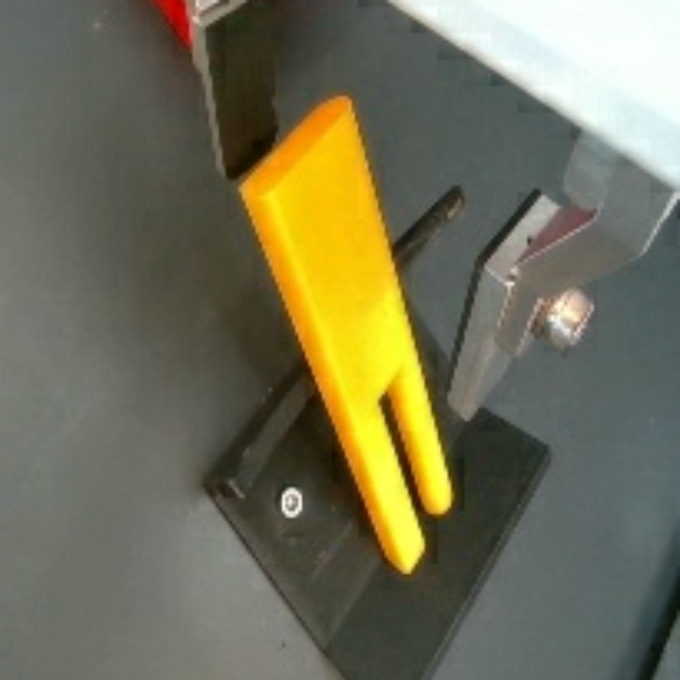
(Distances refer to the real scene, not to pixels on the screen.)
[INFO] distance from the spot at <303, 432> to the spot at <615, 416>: 19.6 centimeters.
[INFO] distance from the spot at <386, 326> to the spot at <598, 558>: 19.4 centimeters.
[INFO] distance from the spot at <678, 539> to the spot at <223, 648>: 27.2 centimeters.
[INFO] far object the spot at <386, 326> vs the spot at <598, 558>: The spot at <598, 558>.
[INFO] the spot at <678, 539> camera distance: 31.5 centimeters.
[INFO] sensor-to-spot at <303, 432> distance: 23.3 centimeters.
